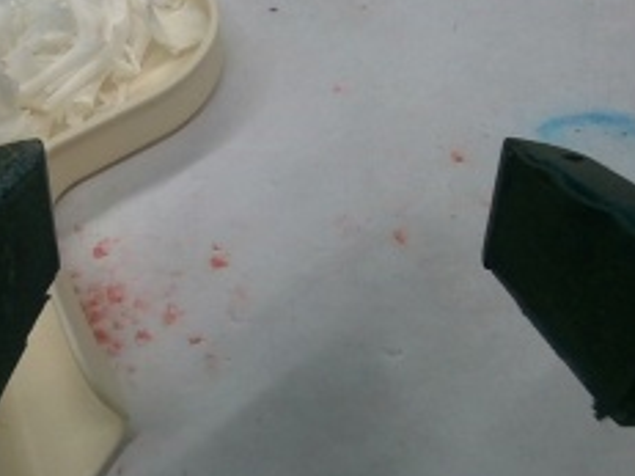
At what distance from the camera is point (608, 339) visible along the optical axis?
0.276 ft

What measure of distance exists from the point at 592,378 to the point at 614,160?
90 mm

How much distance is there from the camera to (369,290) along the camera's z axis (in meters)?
0.146

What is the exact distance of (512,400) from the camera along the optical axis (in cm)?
13.1

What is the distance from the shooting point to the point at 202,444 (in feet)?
0.422

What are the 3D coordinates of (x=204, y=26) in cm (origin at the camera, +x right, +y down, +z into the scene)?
(-3.5, -6.5, 17.8)

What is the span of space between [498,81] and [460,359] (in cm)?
8.5

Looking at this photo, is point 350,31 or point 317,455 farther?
point 350,31

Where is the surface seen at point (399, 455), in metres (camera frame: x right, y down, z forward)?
(0.016, 0.044, 0.126)

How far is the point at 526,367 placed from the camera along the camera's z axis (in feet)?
0.441

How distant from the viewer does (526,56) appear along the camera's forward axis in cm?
18.1

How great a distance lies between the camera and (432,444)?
12.7cm

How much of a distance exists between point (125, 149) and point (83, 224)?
0.080 feet

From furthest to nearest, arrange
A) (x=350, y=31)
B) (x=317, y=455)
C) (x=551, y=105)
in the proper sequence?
(x=350, y=31)
(x=551, y=105)
(x=317, y=455)

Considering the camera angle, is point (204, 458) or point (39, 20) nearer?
point (204, 458)

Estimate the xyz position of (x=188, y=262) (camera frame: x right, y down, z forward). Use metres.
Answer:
(-0.034, 0.006, 0.152)

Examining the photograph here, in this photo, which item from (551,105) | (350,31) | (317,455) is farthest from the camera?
(350,31)

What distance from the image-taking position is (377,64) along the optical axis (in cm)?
18.4

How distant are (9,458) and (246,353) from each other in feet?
0.189

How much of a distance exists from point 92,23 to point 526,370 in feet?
0.495

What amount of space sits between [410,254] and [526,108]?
0.057 metres

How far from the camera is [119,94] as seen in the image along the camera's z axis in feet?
0.568
